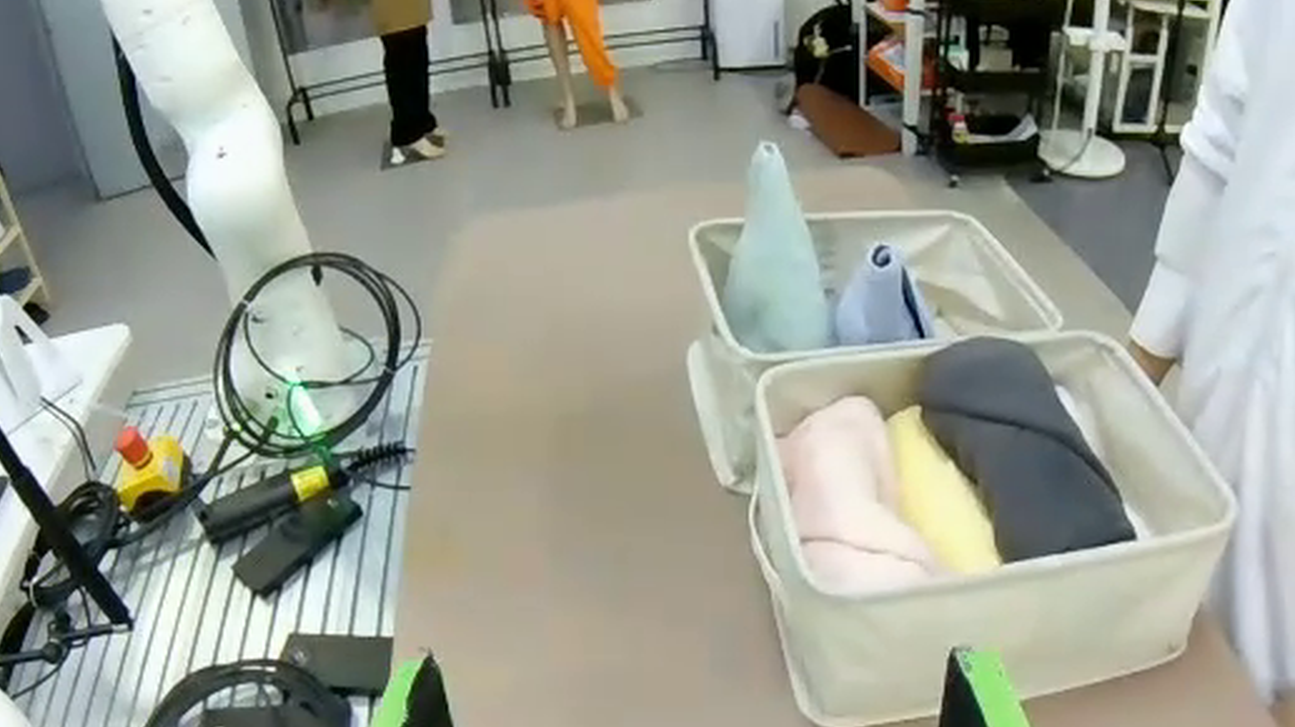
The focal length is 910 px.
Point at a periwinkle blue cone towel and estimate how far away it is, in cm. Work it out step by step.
Position in the image: (772, 299)
Endpoints: (733, 260), (813, 241)
Size in the image = √((813 - 733)² + (260 - 241)²) = 82 px
Real size ≈ 7.3 cm
Distance from the camera = focal length · real size / size in the image = 910 · 7.3 / 82 = 81.0 cm
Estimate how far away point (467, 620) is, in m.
0.64
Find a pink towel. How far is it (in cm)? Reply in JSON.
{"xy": [862, 550], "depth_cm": 54.7}
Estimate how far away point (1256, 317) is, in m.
0.56
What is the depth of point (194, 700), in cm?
72.4
